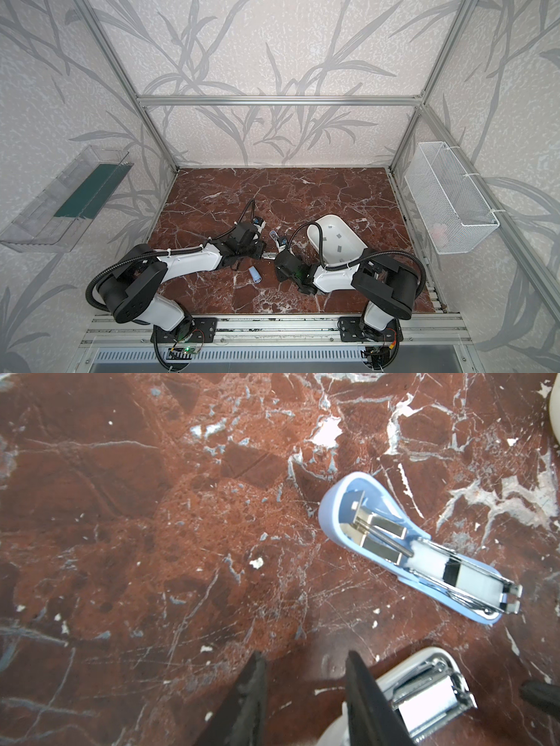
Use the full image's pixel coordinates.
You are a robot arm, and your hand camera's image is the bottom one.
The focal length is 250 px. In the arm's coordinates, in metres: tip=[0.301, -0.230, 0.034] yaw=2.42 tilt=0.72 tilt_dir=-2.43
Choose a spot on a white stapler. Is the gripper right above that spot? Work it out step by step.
White stapler: pixel (426, 691)
Where the gripper would land: (297, 651)
Offset right in the image ≈ 0.060 m
Offset up in the image ≈ -0.017 m
Image right, in the arm's axes = (cos(yaw), sin(yaw)) = (cos(2.42), sin(2.42)) = (-0.751, 0.661)
Image up, in the arm's axes = (-sin(yaw), cos(yaw)) = (-0.661, -0.751)
Move = offset right * image right + offset up * image up = 0.060 * (-0.751, 0.661) + (-0.017) * (-0.661, -0.751) = (-0.034, 0.052) m
New position = tip + move = (0.301, -0.230) + (-0.034, 0.052) = (0.267, -0.178) m
Distance to move = sqrt((-0.034)^2 + 0.052^2) = 0.062 m
Lined up (within 0.02 m)? 0.062 >= 0.02, so no
